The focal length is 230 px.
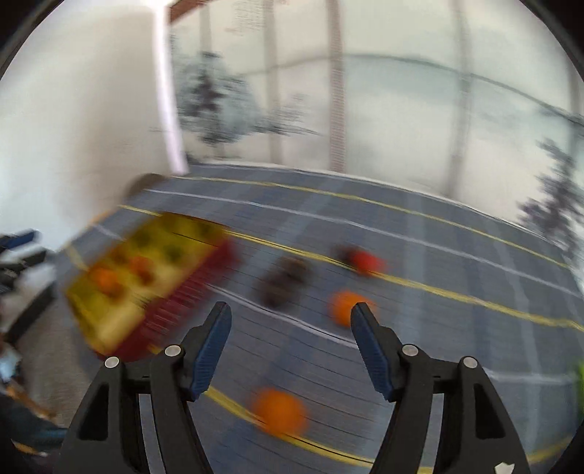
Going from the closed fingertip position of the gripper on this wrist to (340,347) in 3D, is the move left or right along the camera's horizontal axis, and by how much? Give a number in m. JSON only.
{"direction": "right", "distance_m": 0.048}

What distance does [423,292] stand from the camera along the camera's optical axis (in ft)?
0.816

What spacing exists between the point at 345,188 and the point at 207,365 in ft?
1.640

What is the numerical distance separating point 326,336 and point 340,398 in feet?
0.223

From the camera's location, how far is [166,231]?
1.197 ft

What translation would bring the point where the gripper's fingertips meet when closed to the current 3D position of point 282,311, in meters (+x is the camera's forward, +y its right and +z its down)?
(0.114, -0.010, 0.035)

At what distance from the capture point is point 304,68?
0.780m

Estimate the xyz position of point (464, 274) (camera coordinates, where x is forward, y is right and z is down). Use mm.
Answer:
(264, 264, 41)

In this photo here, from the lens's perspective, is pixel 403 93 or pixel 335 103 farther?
pixel 335 103

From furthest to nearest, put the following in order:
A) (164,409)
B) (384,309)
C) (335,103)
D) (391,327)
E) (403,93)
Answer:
(335,103)
(403,93)
(384,309)
(391,327)
(164,409)

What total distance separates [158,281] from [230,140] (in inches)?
52.67

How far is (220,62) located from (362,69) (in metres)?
0.956

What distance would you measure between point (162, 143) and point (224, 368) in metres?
1.976

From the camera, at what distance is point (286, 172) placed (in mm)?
621

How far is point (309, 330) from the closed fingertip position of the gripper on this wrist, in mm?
106

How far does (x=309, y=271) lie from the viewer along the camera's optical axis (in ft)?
0.960

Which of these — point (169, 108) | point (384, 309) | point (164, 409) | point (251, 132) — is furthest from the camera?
point (169, 108)

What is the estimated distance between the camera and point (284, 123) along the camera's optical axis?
1.074 metres

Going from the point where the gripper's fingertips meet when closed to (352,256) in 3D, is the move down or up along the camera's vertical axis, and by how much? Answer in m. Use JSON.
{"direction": "up", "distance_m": 0.025}

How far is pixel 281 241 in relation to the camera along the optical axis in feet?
1.148

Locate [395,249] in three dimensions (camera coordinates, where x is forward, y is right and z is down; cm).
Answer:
(32.2, 16.1, 0.2)

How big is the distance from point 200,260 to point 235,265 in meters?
0.071

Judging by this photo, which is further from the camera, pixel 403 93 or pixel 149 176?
pixel 149 176

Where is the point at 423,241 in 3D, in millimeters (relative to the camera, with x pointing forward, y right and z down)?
(335, 225, -10)

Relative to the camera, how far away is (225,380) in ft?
0.581

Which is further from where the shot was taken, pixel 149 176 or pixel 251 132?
pixel 149 176

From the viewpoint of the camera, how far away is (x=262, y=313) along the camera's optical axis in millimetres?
243
